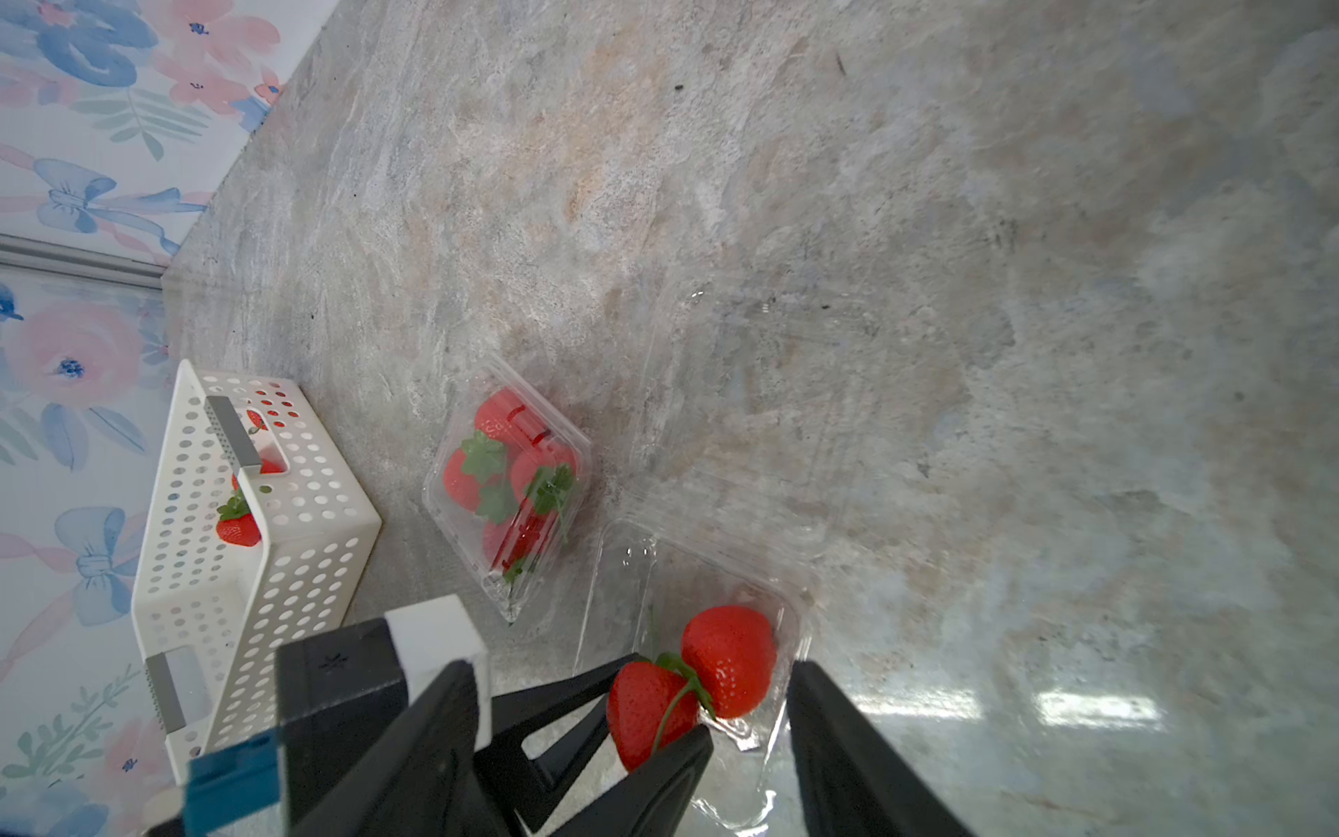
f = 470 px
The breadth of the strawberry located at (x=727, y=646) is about 4 centimetres.
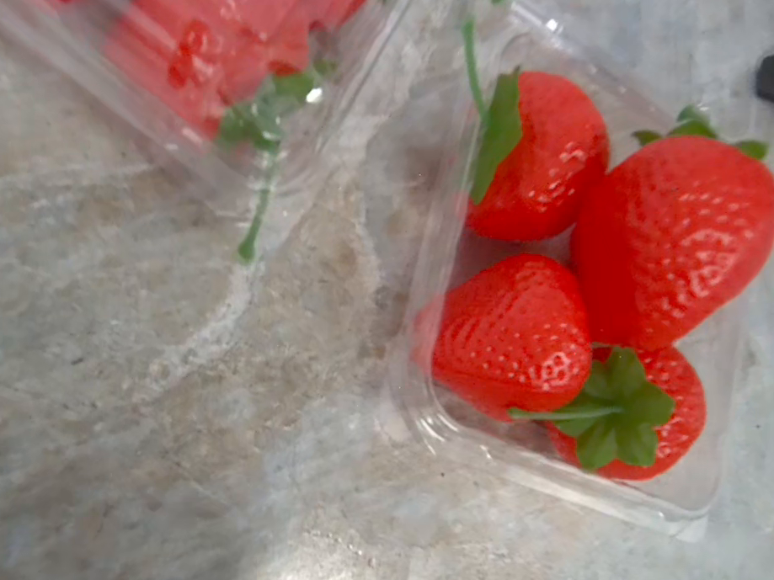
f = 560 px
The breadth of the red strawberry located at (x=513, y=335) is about 4 centimetres.
